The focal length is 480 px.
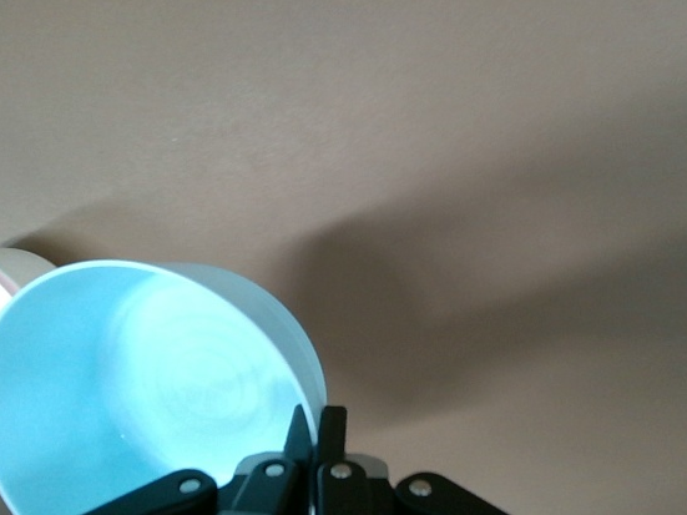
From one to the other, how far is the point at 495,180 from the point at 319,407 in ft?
0.486

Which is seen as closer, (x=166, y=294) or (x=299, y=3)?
(x=166, y=294)

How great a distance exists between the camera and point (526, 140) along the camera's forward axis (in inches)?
9.07

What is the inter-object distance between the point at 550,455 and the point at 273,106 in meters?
0.242

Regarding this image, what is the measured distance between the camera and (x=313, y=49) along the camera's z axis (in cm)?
24.4

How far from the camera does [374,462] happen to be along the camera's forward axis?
0.134 meters

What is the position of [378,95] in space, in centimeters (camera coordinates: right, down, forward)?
(1.8, -8.1, 24.2)

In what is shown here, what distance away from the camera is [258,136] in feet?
0.853

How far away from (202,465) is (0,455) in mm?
68

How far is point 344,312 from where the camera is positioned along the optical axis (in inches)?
10.65

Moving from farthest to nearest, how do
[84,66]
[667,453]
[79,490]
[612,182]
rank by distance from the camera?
[84,66] > [667,453] > [612,182] > [79,490]

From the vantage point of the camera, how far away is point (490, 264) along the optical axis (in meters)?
0.247

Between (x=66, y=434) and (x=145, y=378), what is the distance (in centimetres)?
3.2

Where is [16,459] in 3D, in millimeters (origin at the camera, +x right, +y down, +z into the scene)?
(-107, 66, 160)

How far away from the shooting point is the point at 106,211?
291 millimetres

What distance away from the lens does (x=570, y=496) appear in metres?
0.264

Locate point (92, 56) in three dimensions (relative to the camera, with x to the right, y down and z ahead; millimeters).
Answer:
(-140, -112, 271)

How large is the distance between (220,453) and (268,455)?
0.246 feet

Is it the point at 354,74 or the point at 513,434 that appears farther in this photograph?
the point at 513,434

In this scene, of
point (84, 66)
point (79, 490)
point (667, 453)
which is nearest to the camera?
point (79, 490)

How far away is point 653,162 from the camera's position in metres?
0.220

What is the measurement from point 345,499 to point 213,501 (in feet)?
0.100

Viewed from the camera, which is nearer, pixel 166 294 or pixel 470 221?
pixel 166 294
